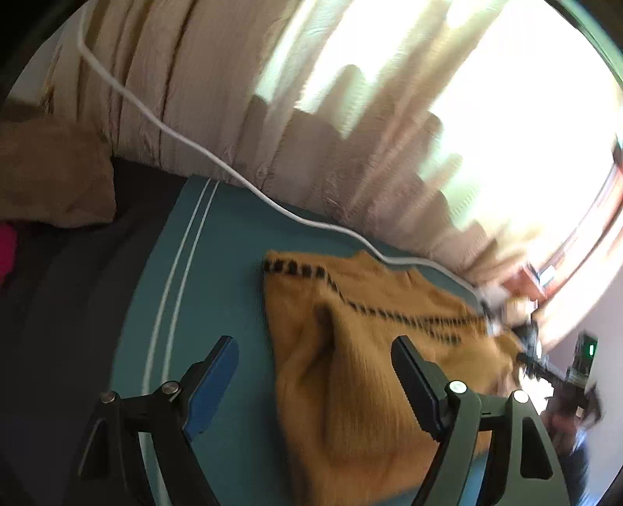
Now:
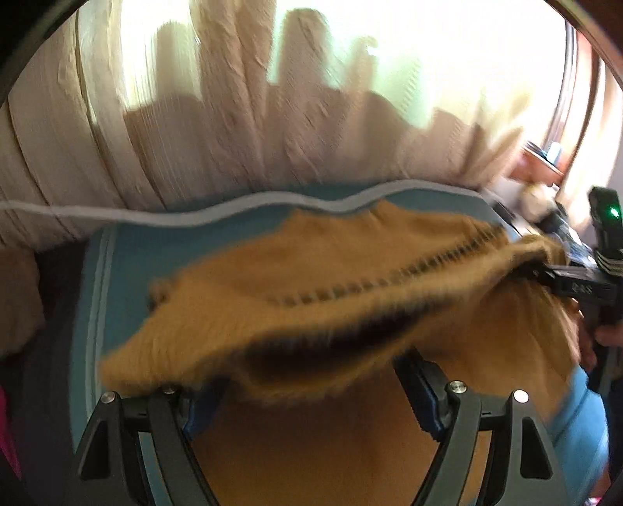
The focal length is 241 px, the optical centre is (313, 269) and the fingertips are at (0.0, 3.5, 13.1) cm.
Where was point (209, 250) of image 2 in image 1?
[303, 249]
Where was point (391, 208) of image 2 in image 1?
[419, 276]
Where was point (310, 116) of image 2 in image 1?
[396, 190]
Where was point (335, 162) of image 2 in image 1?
[392, 228]
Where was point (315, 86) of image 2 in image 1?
[410, 172]
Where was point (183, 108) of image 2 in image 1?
[328, 135]
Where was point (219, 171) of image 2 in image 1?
[320, 195]
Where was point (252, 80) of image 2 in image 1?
[385, 152]
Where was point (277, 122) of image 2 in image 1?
[375, 185]
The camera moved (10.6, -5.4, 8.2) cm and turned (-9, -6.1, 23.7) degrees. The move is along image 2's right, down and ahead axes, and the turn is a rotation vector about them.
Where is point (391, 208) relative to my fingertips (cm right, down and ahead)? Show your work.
Same point in image 1: (419, 276)
Lens distortion: too large to triangulate
Depth ≈ 29.9 cm
Right of the camera ≈ 10.3 cm
Down from the camera ≈ -8.0 cm
From the fingertips = (right, down, depth) - fingertips = (10.3, -8.0, 29.9) - (0.0, 3.5, 13.1) = (10.3, -11.5, 16.8) cm
If I closed now, would that point be between the fingertips? no
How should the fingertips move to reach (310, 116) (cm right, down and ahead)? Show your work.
Same point in image 1: (396, 190)
Lens distortion: too large to triangulate
Depth ≈ 25.2 cm
Right of the camera ≈ -0.4 cm
Down from the camera ≈ -18.8 cm
From the fingertips = (right, down, depth) - fingertips = (-0.4, -18.8, 25.2) - (0.0, 3.5, 13.1) = (-0.4, -22.3, 12.1) cm
If I closed now, would that point be between the fingertips? no
